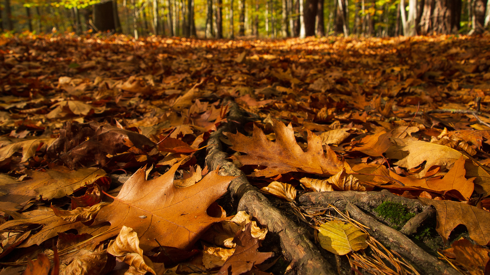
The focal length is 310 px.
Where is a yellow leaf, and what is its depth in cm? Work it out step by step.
Location: (341, 237)
Endpoints: (319, 234), (367, 243)
Span in the image = √((367 − 319)² + (243 − 234)²) = 49 px
True span ≈ 5.2 cm
Distance = focal length × true span ÷ span in the image = 310 × 5.2 ÷ 49 = 32.9 cm
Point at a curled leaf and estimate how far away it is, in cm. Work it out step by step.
Location: (130, 250)
Endpoints: (117, 235), (155, 274)
Span in the image = √((155 − 117)² + (274 − 235)²) = 54 px
True span ≈ 5.3 cm
Distance = focal length × true span ÷ span in the image = 310 × 5.3 ÷ 54 = 30.4 cm
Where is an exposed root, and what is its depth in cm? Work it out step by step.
Location: (264, 209)
Endpoints: (211, 134), (314, 273)
Span in the image = √((314 − 211)² + (273 − 134)²) = 173 px
True span ≈ 19.3 cm
Distance = focal length × true span ÷ span in the image = 310 × 19.3 ÷ 173 = 34.6 cm
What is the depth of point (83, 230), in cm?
35.5
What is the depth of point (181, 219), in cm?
34.2
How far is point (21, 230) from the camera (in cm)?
36.7
